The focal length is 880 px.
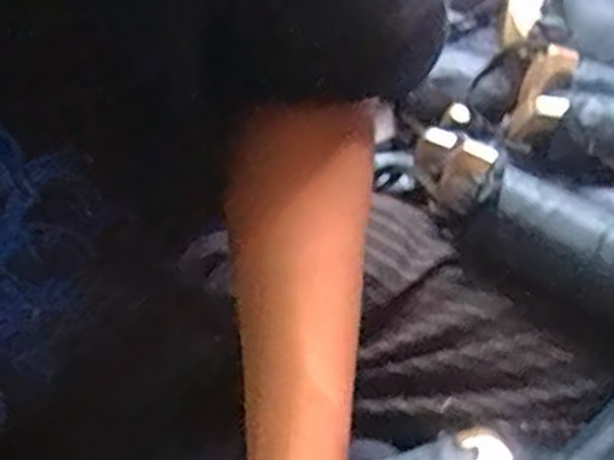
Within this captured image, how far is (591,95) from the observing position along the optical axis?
0.56m

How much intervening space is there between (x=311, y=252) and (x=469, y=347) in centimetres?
21.8

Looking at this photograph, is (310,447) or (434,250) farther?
(434,250)

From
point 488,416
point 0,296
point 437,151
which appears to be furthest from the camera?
point 437,151

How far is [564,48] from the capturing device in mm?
592

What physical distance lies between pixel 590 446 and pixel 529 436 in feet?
0.14

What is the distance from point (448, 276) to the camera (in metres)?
0.54

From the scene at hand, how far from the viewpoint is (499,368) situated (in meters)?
0.52

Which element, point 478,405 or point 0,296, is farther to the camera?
point 478,405

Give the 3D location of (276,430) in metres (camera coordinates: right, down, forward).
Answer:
(-0.011, 0.076, 0.328)

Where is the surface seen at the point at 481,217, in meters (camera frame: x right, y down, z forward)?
(0.108, -0.007, 0.540)

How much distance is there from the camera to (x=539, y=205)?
0.53 m

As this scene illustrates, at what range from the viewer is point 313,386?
329mm

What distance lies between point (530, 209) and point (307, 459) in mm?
264

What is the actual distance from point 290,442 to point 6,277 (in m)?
0.12

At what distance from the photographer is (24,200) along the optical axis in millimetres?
287

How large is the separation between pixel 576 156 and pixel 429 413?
0.19 m

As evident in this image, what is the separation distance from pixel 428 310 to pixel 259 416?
0.21 m

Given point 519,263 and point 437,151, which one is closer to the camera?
point 519,263

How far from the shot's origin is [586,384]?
52.3cm

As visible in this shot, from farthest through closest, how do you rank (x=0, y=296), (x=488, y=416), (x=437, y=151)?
(x=437, y=151) → (x=488, y=416) → (x=0, y=296)

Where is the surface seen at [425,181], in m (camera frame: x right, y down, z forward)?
(0.079, -0.032, 0.577)

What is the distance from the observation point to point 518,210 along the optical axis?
1.733ft
